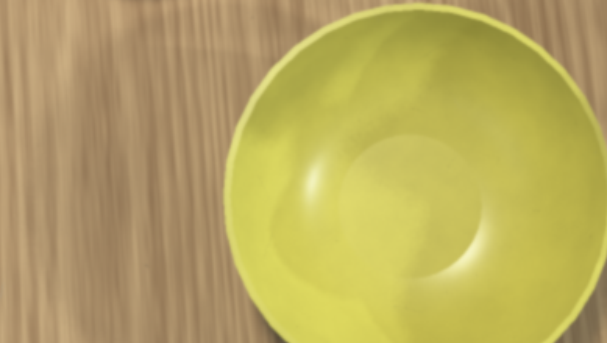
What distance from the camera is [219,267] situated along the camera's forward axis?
1.982 feet

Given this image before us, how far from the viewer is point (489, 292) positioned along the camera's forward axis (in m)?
0.590

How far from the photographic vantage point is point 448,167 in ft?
1.991

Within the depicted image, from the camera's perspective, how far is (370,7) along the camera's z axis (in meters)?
0.621

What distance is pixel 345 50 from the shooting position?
1.890 ft

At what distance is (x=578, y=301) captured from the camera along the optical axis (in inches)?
21.25
